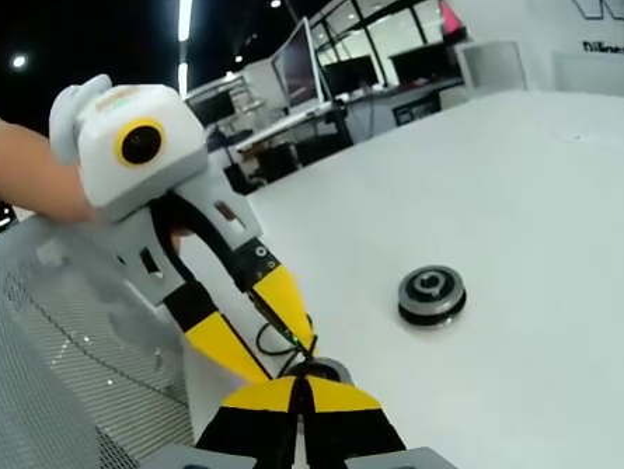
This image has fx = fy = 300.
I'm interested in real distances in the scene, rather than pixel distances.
Checking: how far is the spot at pixel (278,230) from the spot at pixel (492,316)?

Roughly 27.4 cm

Tell me whether the spot at pixel (278,230) is closer to the camera than the spot at pixel (209,16). Answer yes or no.

Yes

Check the photo: how much farther is the spot at pixel (492,316) than the spot at pixel (275,389)?

Roughly 5.9 cm

